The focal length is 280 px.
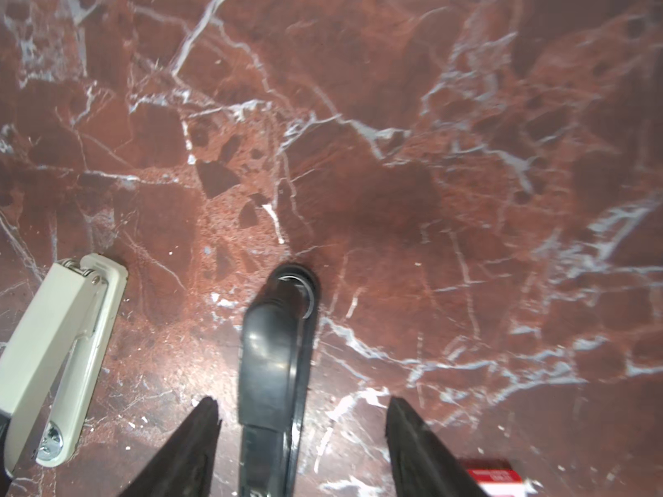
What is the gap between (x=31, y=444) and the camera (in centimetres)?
19.1

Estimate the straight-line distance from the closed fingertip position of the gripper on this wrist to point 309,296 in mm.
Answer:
87

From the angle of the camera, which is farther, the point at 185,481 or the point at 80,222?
the point at 80,222

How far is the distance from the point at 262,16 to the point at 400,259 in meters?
0.172

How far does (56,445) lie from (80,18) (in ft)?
0.954

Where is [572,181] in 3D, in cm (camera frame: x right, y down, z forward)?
(13.9, -3.7, 18.2)

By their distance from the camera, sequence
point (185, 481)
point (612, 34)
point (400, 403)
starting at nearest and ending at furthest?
1. point (185, 481)
2. point (400, 403)
3. point (612, 34)

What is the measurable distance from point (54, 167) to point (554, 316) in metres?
0.348

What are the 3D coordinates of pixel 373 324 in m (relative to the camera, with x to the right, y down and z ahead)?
(0.026, 0.046, 0.186)

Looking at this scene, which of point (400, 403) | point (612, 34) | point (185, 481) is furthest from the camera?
point (612, 34)

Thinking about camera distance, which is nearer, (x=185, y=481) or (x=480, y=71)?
(x=185, y=481)

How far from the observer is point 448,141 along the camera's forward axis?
0.596 feet

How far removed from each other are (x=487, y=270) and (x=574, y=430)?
10.4cm

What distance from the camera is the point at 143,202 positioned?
0.183 meters

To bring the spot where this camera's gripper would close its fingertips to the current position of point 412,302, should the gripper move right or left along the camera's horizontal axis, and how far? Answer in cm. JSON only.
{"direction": "right", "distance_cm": 6.2}

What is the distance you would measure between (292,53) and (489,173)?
142 mm

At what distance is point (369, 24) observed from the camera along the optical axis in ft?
0.587

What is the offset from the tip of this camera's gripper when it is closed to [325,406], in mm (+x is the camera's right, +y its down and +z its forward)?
(7, 48, 95)

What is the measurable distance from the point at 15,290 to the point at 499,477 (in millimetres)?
357

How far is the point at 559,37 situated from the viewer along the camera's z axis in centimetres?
17.9

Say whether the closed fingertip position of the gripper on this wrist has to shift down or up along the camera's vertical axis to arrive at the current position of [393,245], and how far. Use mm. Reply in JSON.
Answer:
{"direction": "up", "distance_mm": 53}

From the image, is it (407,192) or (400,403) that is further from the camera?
(407,192)

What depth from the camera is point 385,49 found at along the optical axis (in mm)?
179

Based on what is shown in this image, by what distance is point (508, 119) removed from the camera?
181mm

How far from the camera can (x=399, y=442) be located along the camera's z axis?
0.086 meters

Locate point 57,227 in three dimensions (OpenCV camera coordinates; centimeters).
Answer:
(-20.3, -1.4, 18.4)

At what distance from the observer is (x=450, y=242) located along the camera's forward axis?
0.604 feet
